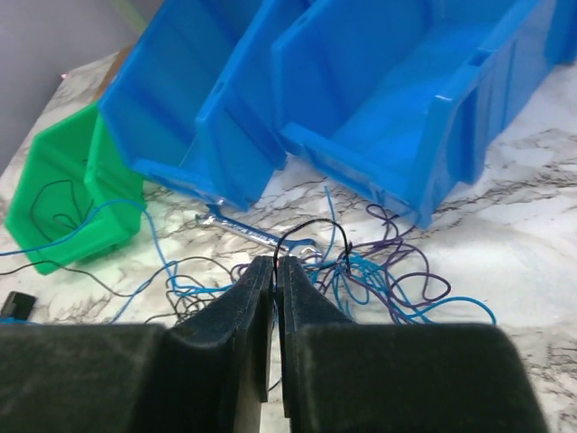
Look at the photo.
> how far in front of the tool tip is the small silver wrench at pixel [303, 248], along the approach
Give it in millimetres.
92mm
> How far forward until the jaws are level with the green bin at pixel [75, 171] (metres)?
0.271m
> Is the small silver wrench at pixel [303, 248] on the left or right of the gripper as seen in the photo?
Right
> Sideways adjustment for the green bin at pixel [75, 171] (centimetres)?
Left 28.0cm
